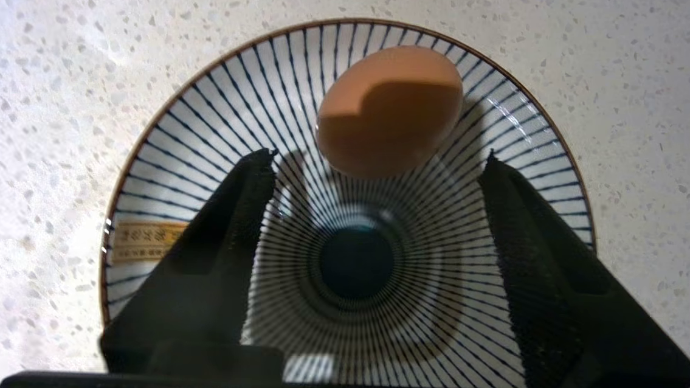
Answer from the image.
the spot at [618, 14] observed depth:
0.198 m
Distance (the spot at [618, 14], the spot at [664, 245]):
0.119 m
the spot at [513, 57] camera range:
0.188 m
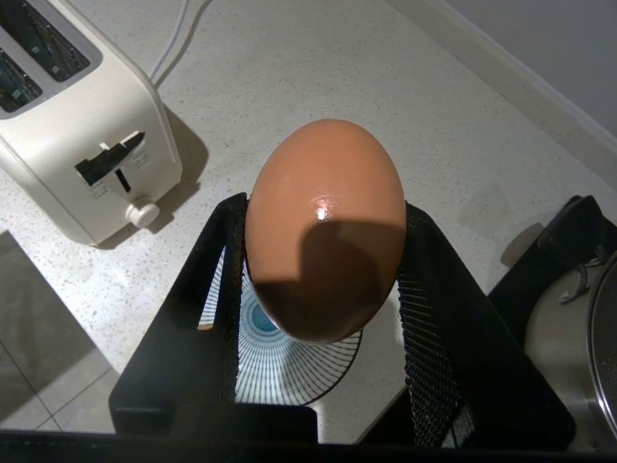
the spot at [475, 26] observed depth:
0.526 m
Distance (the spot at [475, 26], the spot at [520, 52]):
0.063 m
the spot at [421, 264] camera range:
0.098 m
